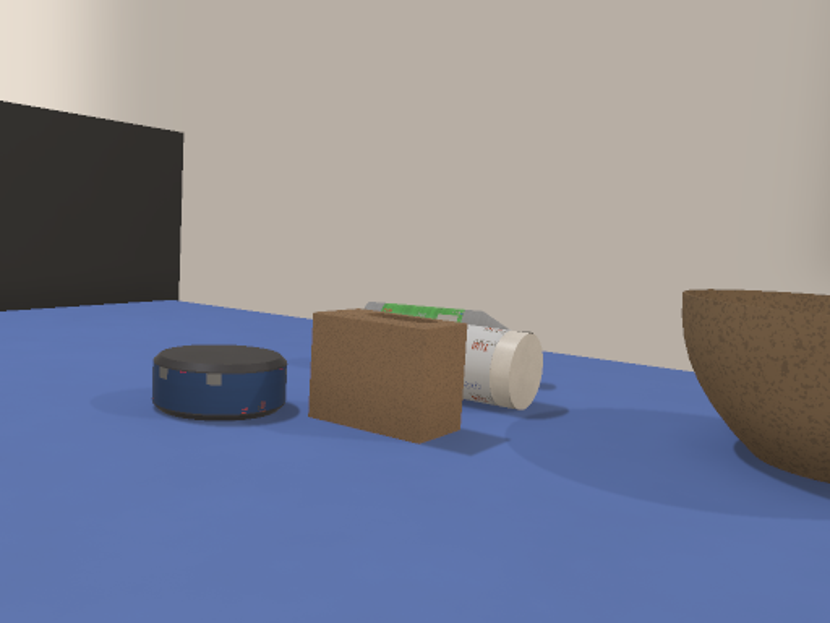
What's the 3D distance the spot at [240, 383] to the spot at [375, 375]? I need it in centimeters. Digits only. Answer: 8
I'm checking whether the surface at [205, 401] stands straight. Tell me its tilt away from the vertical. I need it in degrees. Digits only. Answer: 0
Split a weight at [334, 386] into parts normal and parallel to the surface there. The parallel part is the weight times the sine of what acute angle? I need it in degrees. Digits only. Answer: 90
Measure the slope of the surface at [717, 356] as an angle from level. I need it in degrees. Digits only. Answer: 73
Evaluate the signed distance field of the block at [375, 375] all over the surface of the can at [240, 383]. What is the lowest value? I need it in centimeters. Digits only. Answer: 2
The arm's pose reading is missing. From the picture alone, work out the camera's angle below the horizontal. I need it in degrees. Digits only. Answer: 6
